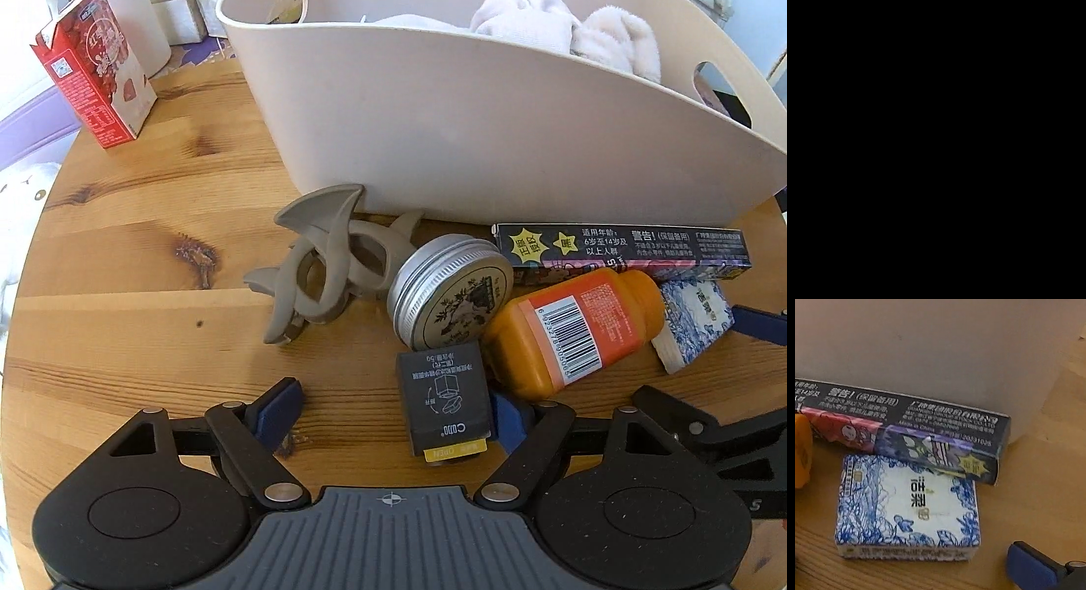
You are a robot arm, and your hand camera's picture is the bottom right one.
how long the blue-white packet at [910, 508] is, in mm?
59 mm.
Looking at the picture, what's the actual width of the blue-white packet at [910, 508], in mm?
42 mm.
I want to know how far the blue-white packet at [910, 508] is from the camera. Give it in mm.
133 mm.
